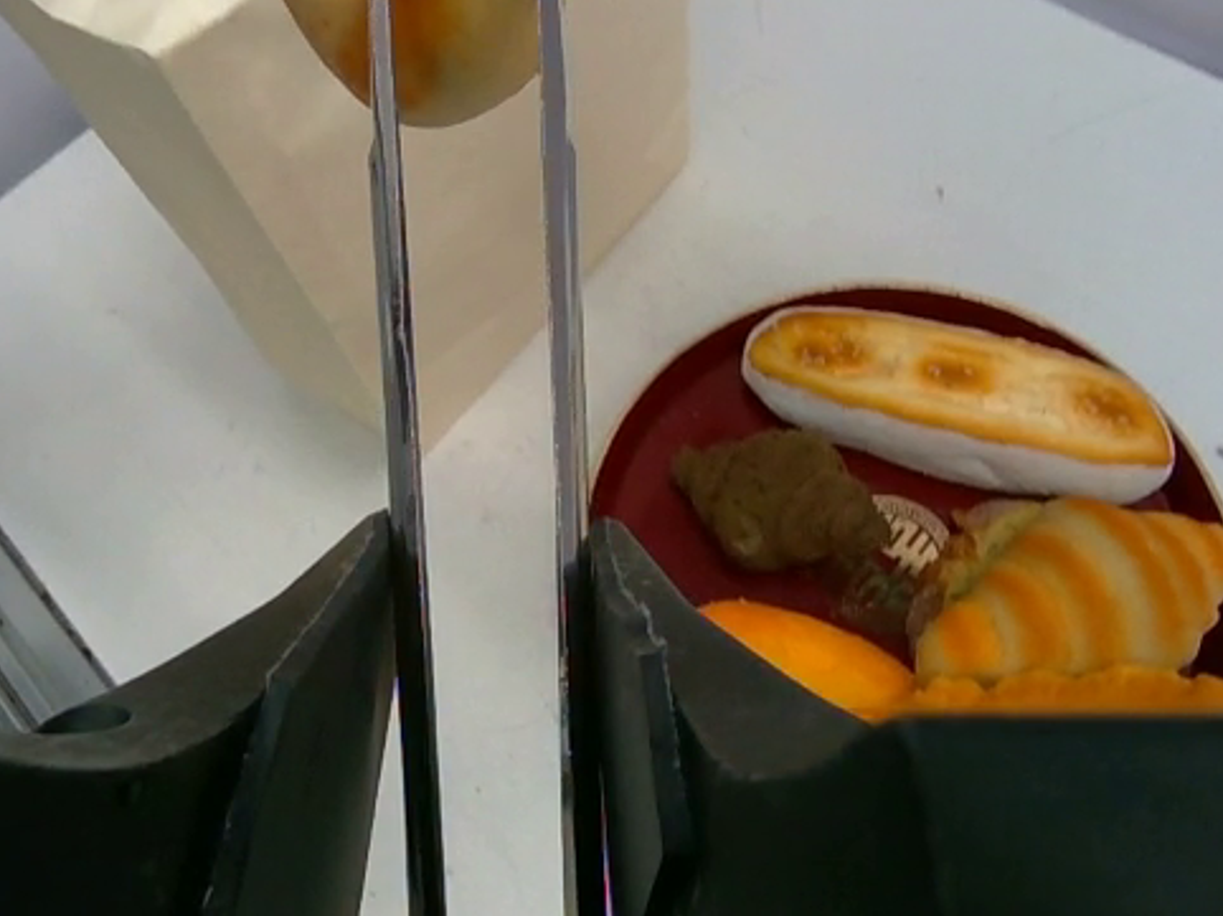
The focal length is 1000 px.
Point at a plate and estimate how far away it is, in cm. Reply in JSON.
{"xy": [699, 402], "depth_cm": 54.7}
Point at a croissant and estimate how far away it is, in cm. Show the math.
Position in the image: (1087, 584)
Edges: (1072, 497), (1083, 670)
Span in the image = √((1083 - 1072)² + (670 - 497)²) = 173 px
Physical span ≈ 7.5 cm
Distance from the camera = focal length × physical span / span in the image = 1000 × 7.5 / 173 = 43.4 cm
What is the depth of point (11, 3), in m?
0.329
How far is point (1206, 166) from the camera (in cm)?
56.5
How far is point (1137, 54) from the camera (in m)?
0.606
